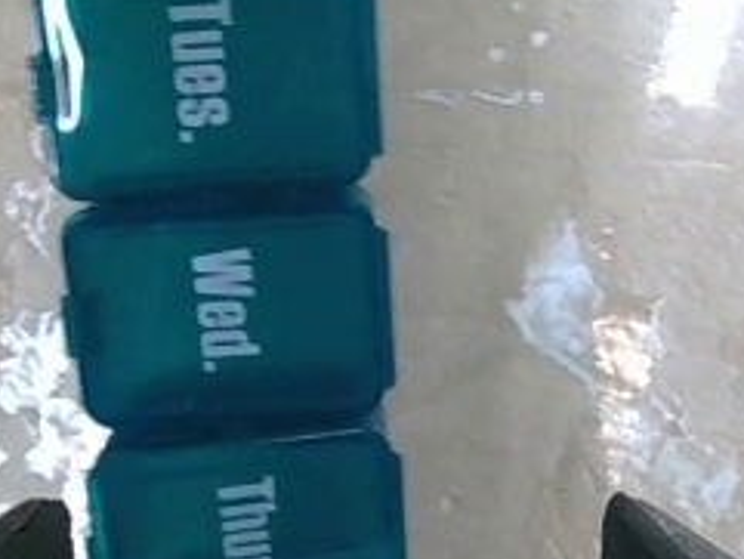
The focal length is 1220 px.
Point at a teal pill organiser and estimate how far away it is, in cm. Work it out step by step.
Position in the image: (220, 66)
Edge pixels: (35, 82), (374, 58)
Apparent size = √((374 - 35)² + (82 - 58)²) = 340 px
Physical size ≈ 3.9 cm
Distance = focal length × physical size / apparent size = 1220 × 3.9 / 340 = 14.0 cm
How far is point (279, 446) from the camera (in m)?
0.149
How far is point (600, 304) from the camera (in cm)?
21.3
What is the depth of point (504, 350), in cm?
21.4
